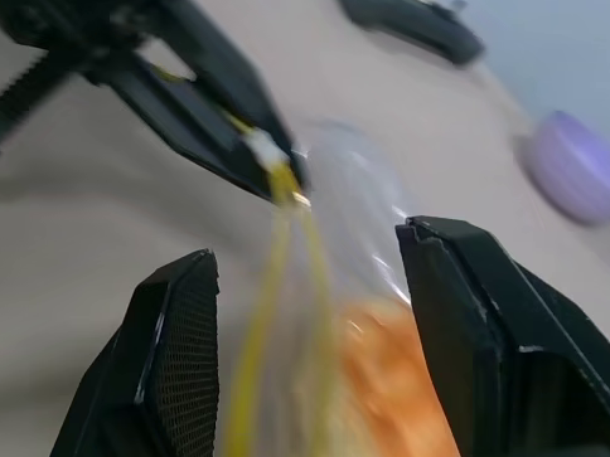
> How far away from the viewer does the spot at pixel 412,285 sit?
9.4 cm from the camera.
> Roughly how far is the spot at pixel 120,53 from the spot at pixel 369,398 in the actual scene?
approx 14.9 cm
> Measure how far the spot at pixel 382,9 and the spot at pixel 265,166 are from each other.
They're about 38.6 cm apart.
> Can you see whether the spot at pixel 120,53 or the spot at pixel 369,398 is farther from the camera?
That would be the spot at pixel 369,398.
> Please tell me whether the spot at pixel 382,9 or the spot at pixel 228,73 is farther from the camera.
Farther: the spot at pixel 382,9
